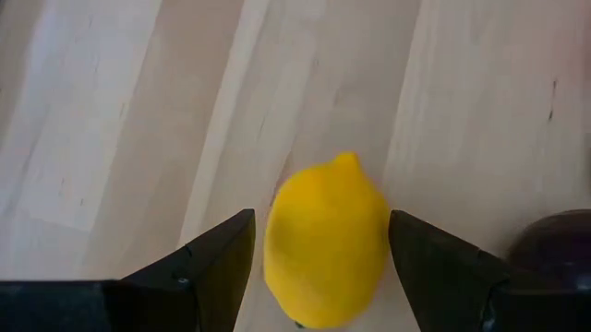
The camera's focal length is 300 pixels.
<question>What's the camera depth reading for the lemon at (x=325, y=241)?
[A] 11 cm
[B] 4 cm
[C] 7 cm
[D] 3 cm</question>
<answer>A</answer>
